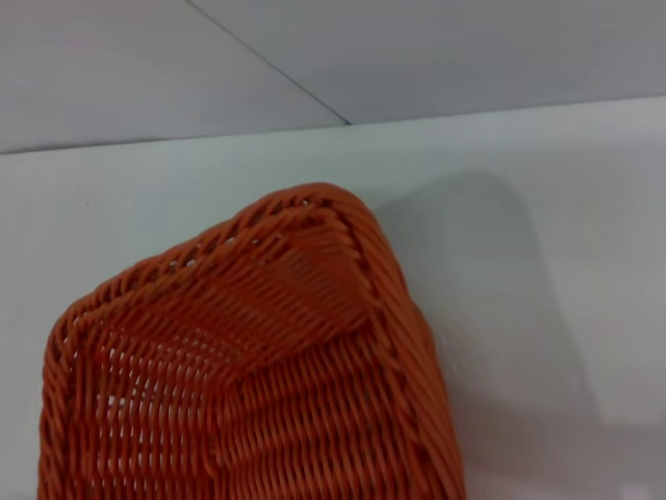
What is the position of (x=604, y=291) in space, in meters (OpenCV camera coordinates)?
(0.117, 0.018, 0.281)

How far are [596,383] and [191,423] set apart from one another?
0.225m

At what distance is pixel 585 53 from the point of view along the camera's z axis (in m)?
0.261

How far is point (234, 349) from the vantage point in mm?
372

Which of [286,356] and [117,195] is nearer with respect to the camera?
[286,356]

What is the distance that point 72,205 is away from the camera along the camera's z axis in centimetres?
54.9

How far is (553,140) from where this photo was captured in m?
0.309

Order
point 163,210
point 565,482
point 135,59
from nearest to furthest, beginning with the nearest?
point 565,482 < point 135,59 < point 163,210

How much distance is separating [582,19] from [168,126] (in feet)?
0.996

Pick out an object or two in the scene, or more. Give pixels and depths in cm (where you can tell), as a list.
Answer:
- basket (282, 375)
- white table (541, 208): 30.4 cm

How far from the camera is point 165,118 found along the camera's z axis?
1.435 feet

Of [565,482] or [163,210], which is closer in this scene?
[565,482]

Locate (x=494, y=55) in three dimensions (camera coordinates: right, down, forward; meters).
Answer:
(0.067, -0.085, 0.275)

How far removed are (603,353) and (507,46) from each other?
13.7cm

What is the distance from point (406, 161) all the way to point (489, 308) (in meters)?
0.098

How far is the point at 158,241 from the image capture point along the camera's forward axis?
0.461 meters

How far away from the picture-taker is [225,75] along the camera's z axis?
34.7 cm

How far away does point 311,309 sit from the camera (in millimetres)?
345
